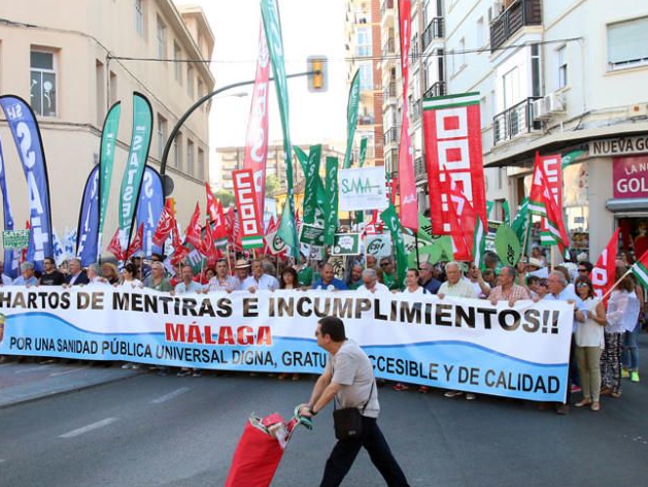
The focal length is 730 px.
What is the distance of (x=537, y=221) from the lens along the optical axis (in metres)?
22.8

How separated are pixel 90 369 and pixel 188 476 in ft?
20.2

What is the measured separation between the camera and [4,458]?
6693mm

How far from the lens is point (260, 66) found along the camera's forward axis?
14308 millimetres

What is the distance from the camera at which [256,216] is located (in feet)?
47.1

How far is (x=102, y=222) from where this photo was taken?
13.7 m

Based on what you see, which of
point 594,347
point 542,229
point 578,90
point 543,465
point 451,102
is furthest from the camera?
point 578,90

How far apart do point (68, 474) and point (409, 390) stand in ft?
16.3

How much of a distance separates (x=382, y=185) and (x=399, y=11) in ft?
14.8

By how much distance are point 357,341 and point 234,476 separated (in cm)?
519

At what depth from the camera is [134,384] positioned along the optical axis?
417 inches

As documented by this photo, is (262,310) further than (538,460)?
Yes

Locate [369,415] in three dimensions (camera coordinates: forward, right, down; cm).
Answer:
(528, 31, 122)

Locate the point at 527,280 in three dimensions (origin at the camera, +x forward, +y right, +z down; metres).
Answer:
(11.49, 3.08, 0.55)

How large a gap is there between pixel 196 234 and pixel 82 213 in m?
3.65

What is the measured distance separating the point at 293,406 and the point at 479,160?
4.38 m

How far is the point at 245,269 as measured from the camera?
12.2 m

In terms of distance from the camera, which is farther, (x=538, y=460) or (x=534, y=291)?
(x=534, y=291)

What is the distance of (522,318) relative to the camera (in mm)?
9069

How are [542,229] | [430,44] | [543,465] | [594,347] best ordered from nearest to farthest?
[543,465]
[594,347]
[542,229]
[430,44]

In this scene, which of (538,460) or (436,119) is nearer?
(538,460)

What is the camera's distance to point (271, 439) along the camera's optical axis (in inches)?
199

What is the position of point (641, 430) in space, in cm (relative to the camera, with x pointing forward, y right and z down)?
(791, 324, 192)
